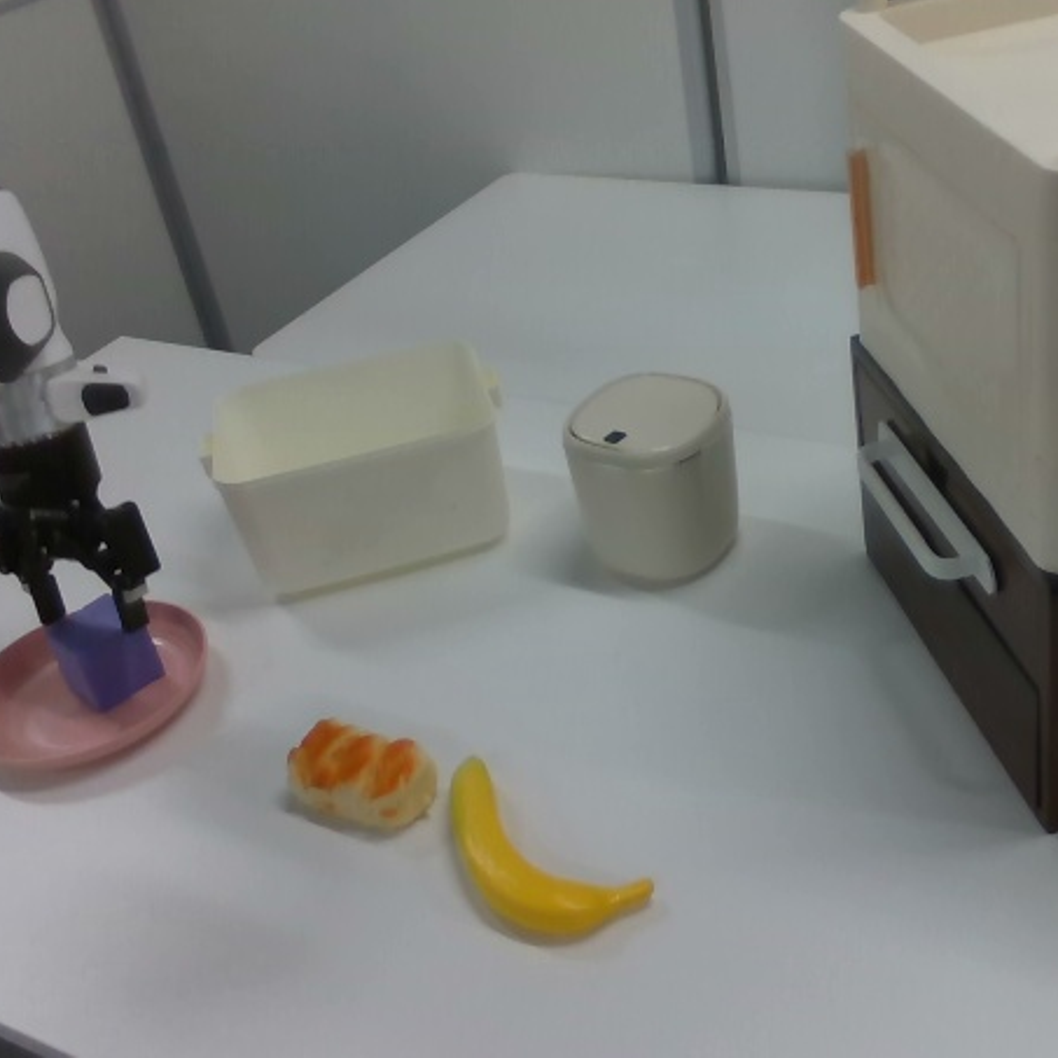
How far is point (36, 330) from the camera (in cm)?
98.1
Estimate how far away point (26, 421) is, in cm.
104.1
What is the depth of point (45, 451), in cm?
105.8
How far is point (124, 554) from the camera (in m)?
1.079
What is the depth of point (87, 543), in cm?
109.7
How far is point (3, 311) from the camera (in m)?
0.942
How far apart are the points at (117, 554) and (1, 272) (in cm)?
23.6
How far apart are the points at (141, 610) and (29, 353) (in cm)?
24.0
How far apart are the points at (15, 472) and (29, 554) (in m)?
0.090
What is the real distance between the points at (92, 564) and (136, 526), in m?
0.045
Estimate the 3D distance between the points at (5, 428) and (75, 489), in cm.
6.9
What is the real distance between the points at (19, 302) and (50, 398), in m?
0.102
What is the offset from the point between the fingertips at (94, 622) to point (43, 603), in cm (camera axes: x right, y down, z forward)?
-4.4, -1.5, 0.7
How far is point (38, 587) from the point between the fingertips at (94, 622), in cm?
5.4
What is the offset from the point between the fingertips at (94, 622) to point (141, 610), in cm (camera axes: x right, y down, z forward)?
4.8, -1.2, -2.7
